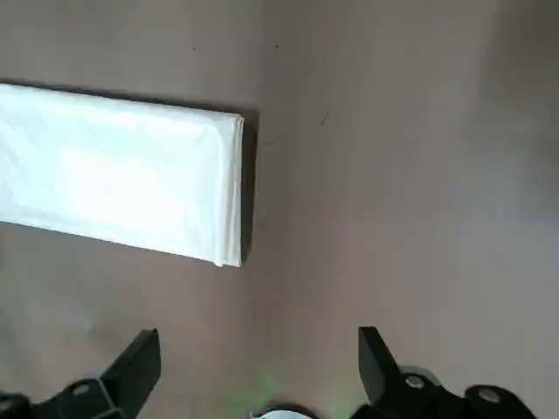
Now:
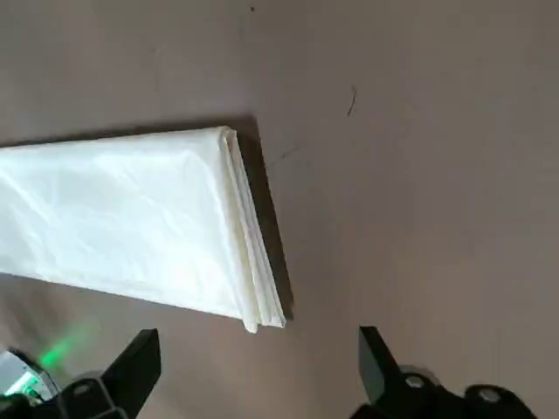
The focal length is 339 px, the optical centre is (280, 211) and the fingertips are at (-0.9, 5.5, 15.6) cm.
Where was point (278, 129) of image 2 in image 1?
[273, 124]
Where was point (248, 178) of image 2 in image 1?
[241, 154]
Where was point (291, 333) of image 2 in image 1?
[242, 271]
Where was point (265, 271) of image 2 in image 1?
[238, 224]
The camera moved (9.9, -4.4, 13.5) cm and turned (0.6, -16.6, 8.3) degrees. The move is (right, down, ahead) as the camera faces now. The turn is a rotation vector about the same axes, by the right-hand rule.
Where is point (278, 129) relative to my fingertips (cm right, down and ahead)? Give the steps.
Match in image 1: (273, 124)
Lens distortion: small
With the camera's turn undone = (273, 124) rotated by (-0.6, 16.6, -8.3) degrees = (360, 120)
Parallax in x = 360 - 278 = 82 px
Pixels from centre = 360 - 280 = 80 px
Depth = (focal length * move right - pixels from centre * move ahead) / parallax = (339 * 9.9 - 80 * 13.5) / 82 = (3356.1 - 1080) / 82 = 2276.1 / 82 = 27.8 cm
Right of the camera = (x - centre x) * depth / focal length = (278 - 280) * 27.8 / 339 = -0.2 cm
Down from the camera = (y - centre y) * depth / focal length = (129 - 211) * 27.8 / 339 = -6.7 cm
From the fingertips = (right, down, depth) - fingertips = (-0.2, -6.7, 27.8) - (-0.9, 5.5, 15.6) = (0.7, -12.2, 12.2) cm
Would the fingertips close on that exact spot? no
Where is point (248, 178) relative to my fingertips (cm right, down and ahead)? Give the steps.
Match in image 1: (241, 154)
Lens distortion: small
With the camera's turn undone = (241, 154) rotated by (-0.6, 16.6, -8.3) degrees = (332, 156)
Parallax in x = 332 - 248 = 84 px
Pixels from centre = 332 - 280 = 52 px
Depth = (focal length * move right - pixels from centre * move ahead) / parallax = (339 * 9.9 - 52 * 13.5) / 84 = (3356.1 - 702) / 84 = 2654.1 / 84 = 31.6 cm
Right of the camera = (x - centre x) * depth / focal length = (248 - 280) * 31.6 / 339 = -3.0 cm
Down from the camera = (y - centre y) * depth / focal length = (178 - 211) * 31.6 / 339 = -3.1 cm
From the fingertips = (right, down, depth) - fingertips = (-3.0, -3.1, 31.6) - (-0.9, 5.5, 15.6) = (-2.1, -8.6, 16.0) cm
Would the fingertips close on that exact spot? no
